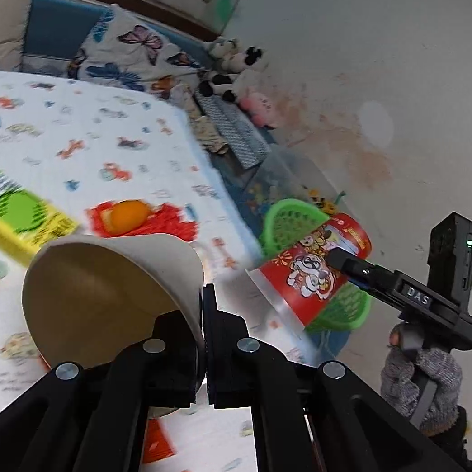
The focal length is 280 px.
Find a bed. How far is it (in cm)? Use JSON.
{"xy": [51, 131], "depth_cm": 34.5}
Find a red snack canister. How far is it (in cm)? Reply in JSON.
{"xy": [313, 271], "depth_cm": 23.2}
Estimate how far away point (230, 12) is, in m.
1.306
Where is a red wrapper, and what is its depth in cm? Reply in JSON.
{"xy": [169, 222], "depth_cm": 27.8}
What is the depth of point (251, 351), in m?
0.074
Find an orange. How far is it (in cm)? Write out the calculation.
Position in the image: (128, 216)
Edges: (104, 226), (148, 205)
Apparent size = √((148 − 104)² + (226 − 205)²) = 49 px
Actual size ≈ 4.8 cm
Distance from the camera = focal length × actual size / apparent size = 280 × 4.8 / 49 = 27.4 cm
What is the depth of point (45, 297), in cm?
11.4
